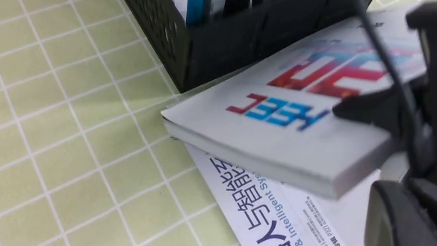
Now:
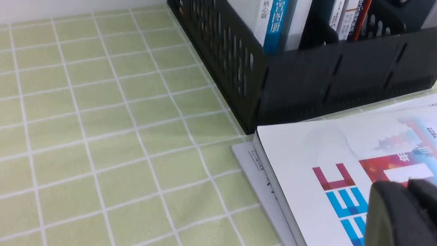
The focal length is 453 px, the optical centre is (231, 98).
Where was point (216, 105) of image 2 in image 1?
[148, 63]
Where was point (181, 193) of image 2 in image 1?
[120, 165]
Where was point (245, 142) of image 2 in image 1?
[179, 103]
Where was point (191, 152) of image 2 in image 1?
[126, 120]
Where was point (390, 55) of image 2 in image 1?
[317, 2]
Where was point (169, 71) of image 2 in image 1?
[95, 25]
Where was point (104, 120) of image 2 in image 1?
[33, 94]
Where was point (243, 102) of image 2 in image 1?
[174, 63]
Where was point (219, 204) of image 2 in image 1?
[157, 172]
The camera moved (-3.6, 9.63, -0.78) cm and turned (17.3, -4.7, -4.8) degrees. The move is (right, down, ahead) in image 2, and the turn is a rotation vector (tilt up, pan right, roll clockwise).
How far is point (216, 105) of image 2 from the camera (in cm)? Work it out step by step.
Match in image 1: (148, 63)
Lens distortion: small
Without the rotation = (148, 63) rotated by (-17.3, 4.7, 4.8) degrees = (182, 196)
Disparity in y = 196 - 105 = 91 px
Pixels from centre = 196 - 98 = 98 px
Depth = (focal length * move down - pixels from centre * move ahead) / disparity = (453 * 9.63 - 98 * (-0.78)) / 91 = (4362.39 - (-76.44)) / 91 = 4438.83 / 91 = 48.8 cm
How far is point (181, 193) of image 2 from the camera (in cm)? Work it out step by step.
Match in image 1: (120, 165)
Lens distortion: small
Without the rotation = (120, 165) rotated by (-17.3, 4.7, 4.8) degrees = (139, 304)
Disparity in y = 304 - 193 = 111 px
Pixels from centre = 304 - 98 = 206 px
Depth = (focal length * move down - pixels from centre * move ahead) / disparity = (453 * 9.63 - 206 * (-0.78)) / 111 = (4362.39 - (-160.68)) / 111 = 4523.07 / 111 = 40.7 cm
